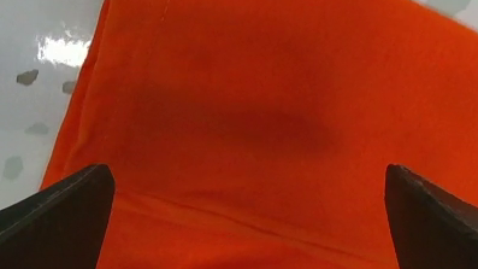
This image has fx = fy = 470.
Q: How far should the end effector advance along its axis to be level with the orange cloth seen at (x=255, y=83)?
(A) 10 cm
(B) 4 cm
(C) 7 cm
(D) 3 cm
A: B
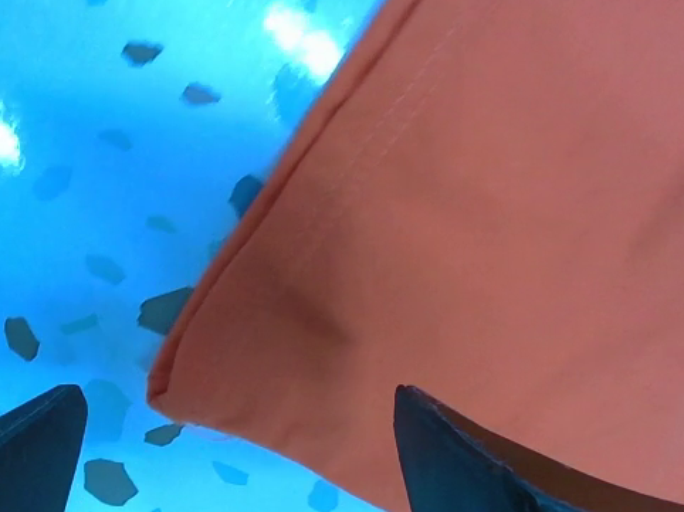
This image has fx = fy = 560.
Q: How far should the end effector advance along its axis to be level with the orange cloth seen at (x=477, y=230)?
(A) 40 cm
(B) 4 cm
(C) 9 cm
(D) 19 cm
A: B
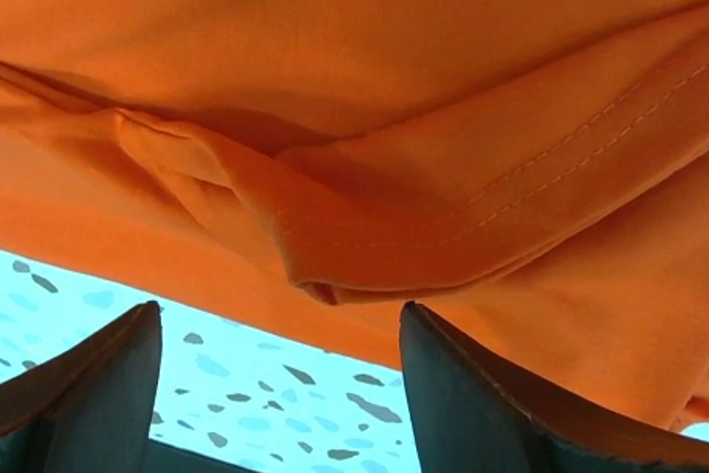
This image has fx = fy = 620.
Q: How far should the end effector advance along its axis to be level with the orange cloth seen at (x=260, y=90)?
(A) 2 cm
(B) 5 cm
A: B
